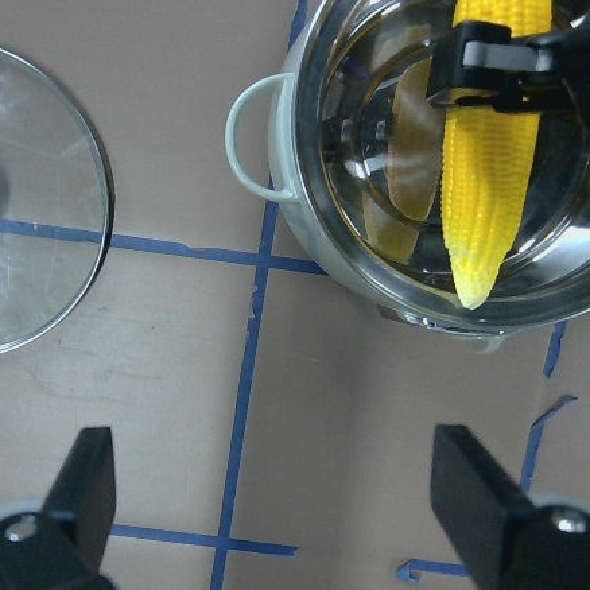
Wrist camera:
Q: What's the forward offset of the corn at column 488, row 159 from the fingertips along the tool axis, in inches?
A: 7.5
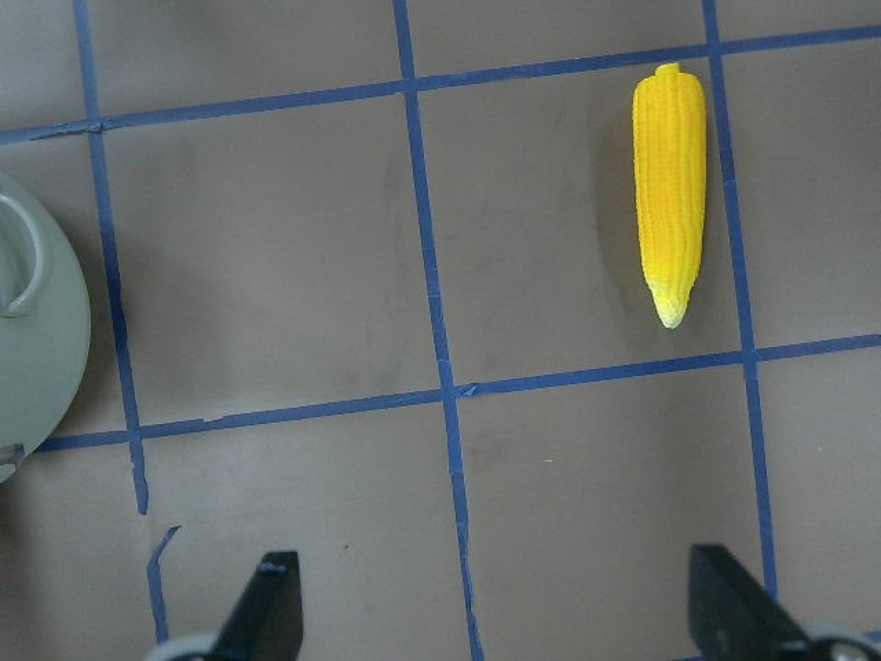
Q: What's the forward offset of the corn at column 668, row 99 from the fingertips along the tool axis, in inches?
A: 12.1
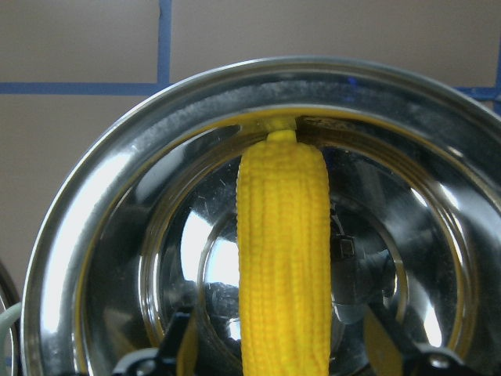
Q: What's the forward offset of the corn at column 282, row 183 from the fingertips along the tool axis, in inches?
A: 1.1
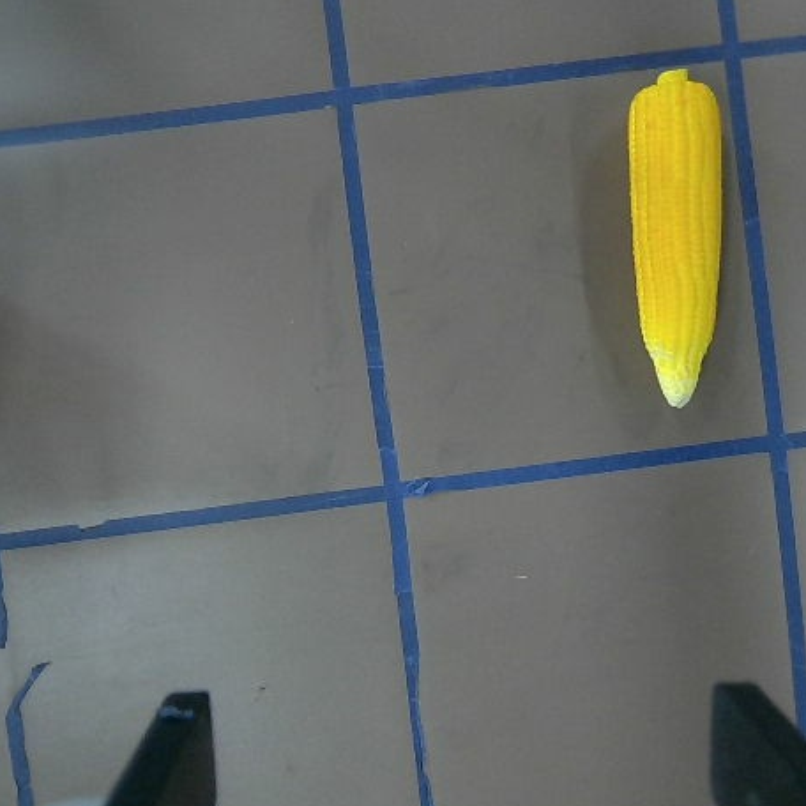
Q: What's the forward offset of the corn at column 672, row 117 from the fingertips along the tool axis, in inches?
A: 12.2
